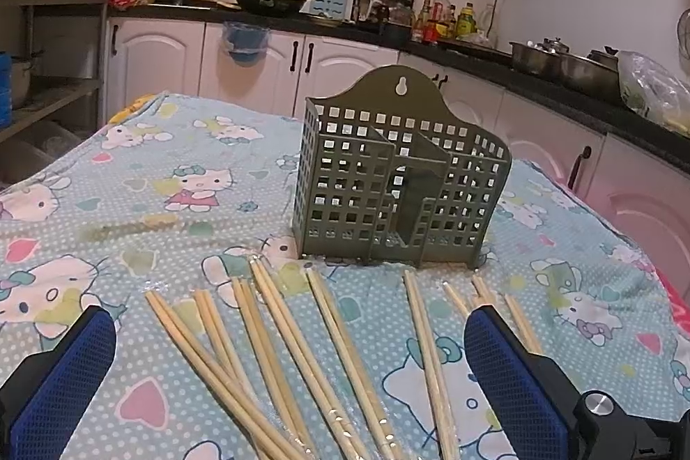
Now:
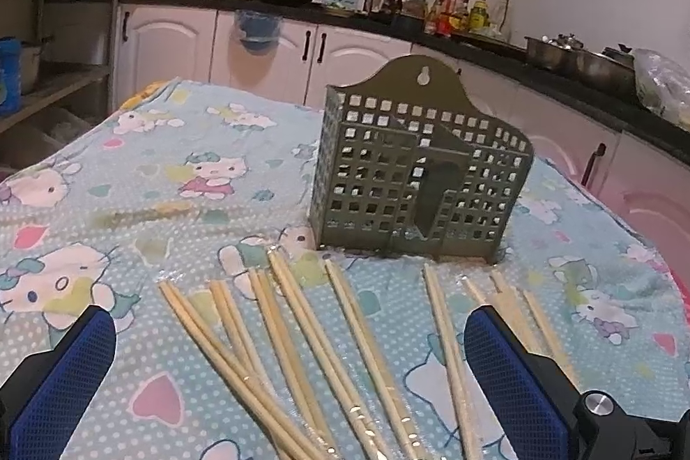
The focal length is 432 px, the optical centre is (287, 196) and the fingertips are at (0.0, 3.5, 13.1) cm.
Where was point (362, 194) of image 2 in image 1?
[342, 204]
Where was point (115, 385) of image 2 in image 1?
[103, 391]
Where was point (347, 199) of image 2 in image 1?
[327, 209]
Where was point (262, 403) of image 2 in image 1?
[242, 406]
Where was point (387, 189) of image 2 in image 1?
[366, 199]
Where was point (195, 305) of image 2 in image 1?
[179, 314]
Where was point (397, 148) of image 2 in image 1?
[375, 159]
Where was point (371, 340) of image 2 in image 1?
[351, 345]
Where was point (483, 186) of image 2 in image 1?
[462, 193]
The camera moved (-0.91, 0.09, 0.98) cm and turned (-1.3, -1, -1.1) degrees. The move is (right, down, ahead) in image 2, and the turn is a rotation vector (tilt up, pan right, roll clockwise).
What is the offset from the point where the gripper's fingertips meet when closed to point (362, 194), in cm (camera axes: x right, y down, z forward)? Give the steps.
In image 1: (342, 204)
Lens distortion: too large to triangulate
Estimated depth ≈ 33.2 cm
Right of the camera = (x − centre x) × depth ÷ focal length = (362 − 287) × 33.2 ÷ 432 = 5.8 cm
Down from the camera = (y − centre y) × depth ÷ focal length = (194 − 196) × 33.2 ÷ 432 = -0.2 cm
Offset = (right, down, depth) − fingertips = (5.8, -0.2, 33.2) − (0.0, 3.5, 13.1) = (5.8, -3.7, 20.1) cm
Would closing now pinch that exact spot? no
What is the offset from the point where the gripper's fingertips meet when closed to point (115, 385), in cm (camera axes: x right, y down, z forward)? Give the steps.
In image 1: (103, 391)
Lens distortion: too large to triangulate
Estimated depth ≈ 18.9 cm
Right of the camera ≈ -8.6 cm
Down from the camera ≈ 9.5 cm
Offset = (right, down, depth) − fingertips = (-8.6, 9.5, 18.9) − (0.0, 3.5, 13.1) = (-8.6, 6.0, 5.8) cm
Would closing now pinch that exact spot? no
